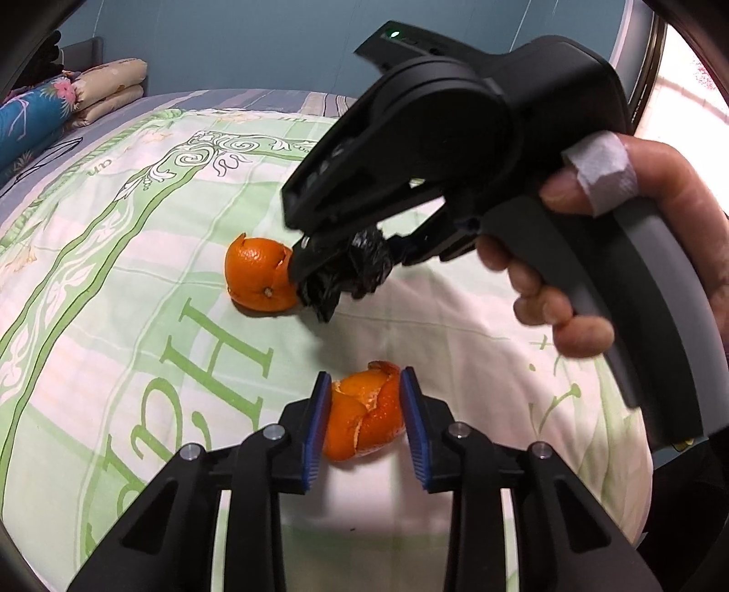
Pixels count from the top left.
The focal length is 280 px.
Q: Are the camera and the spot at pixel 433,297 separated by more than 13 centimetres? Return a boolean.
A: true
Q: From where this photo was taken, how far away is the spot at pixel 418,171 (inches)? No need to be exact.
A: 3 inches
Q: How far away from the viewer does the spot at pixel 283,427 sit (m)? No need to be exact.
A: 0.08 metres
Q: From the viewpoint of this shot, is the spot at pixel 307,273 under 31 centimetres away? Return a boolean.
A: true
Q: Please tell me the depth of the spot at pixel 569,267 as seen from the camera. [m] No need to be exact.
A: 0.07 metres
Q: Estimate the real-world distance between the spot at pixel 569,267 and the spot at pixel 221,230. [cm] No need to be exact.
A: 26 centimetres
